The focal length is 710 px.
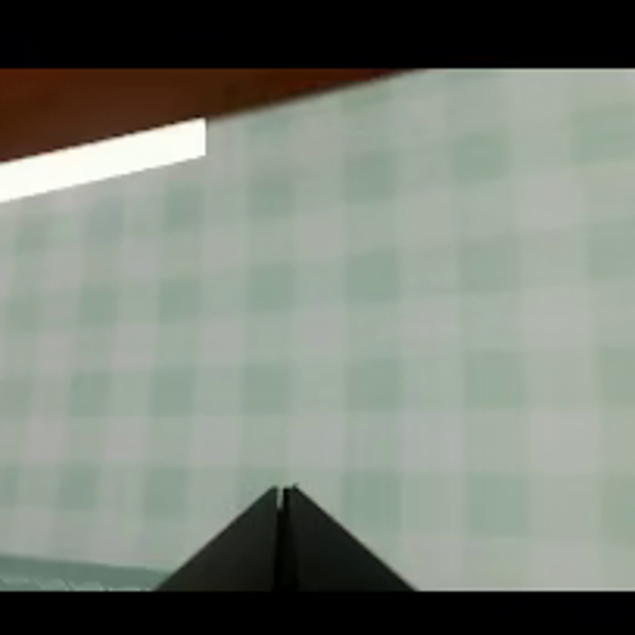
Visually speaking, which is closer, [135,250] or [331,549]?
[331,549]

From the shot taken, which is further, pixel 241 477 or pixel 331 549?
pixel 241 477

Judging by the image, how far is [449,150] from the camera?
522 millimetres

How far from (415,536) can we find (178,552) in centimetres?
18.1

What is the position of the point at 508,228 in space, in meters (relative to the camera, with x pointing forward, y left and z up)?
(0.495, -0.128, 0.059)

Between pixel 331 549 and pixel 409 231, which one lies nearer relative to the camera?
pixel 331 549

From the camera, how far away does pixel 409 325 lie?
19.73 inches

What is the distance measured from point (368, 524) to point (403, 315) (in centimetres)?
14.6

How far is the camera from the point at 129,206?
622 mm

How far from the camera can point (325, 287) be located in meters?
0.532

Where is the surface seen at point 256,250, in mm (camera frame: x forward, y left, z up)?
(561, 48, 52)

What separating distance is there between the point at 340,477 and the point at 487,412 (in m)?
0.108

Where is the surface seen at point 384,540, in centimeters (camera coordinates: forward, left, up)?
(46.6, -4.4, -14.7)

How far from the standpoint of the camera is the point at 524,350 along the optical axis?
1.536ft

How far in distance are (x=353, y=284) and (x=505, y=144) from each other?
140 mm

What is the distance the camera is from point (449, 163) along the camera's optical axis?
0.520 meters

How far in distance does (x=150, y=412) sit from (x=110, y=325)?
8.9 cm

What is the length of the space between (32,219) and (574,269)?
474 millimetres

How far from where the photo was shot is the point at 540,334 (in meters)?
0.468

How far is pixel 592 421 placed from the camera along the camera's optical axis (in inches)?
17.38

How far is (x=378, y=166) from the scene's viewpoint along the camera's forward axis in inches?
21.29
